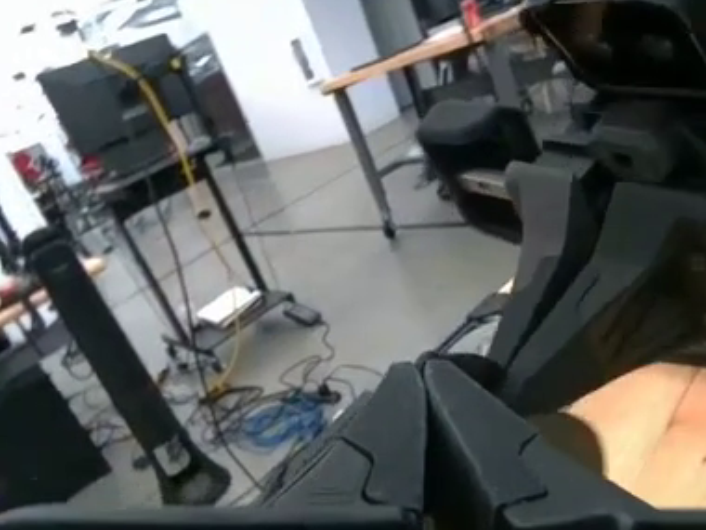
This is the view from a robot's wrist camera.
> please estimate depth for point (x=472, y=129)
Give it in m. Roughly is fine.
0.22
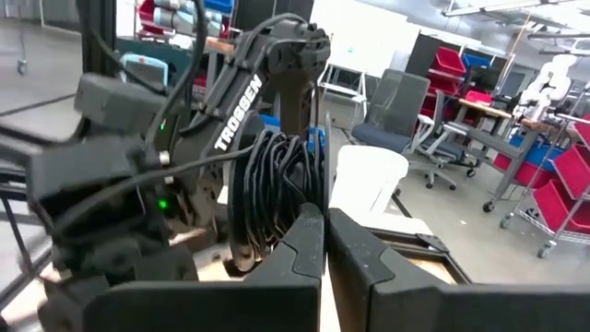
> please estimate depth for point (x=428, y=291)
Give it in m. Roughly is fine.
0.04
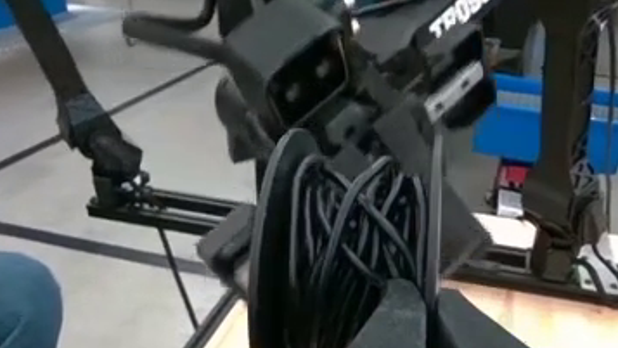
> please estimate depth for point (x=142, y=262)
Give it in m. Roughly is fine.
2.06
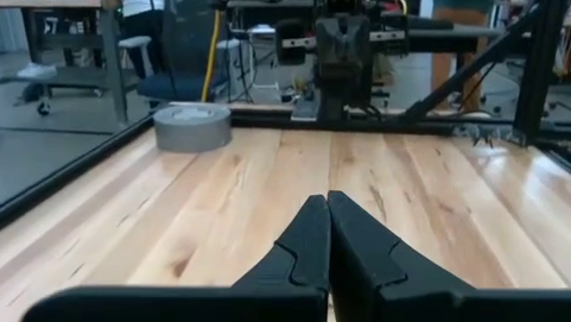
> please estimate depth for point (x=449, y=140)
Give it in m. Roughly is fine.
0.72
